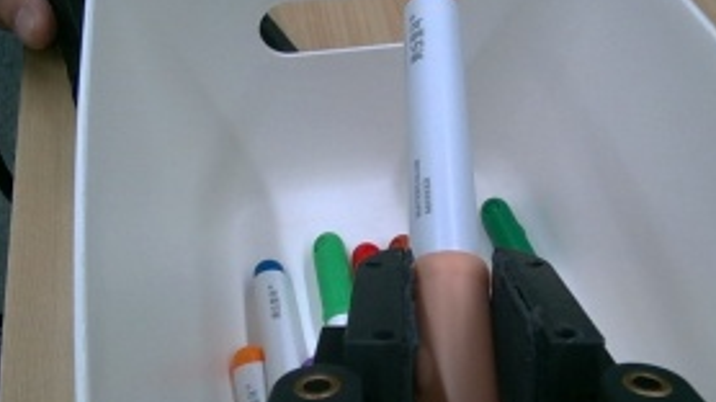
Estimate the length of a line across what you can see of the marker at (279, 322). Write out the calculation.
Actual span ≈ 1.9 cm
Opposite edges: (256, 328), (299, 317)
Span in the image = √((299 − 256)² + (328 − 317)²) = 44 px
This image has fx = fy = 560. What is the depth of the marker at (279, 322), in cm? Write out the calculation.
Depth = focal length × actual span ÷ span in the image = 560 × 1.9 ÷ 44 = 24.2 cm
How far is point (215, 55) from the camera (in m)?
0.219
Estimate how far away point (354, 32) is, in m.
0.381
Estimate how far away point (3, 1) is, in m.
0.253
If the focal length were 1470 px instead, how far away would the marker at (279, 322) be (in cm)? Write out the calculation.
Depth = focal length × actual span ÷ span in the image = 1470 × 1.9 ÷ 44 = 63.5 cm
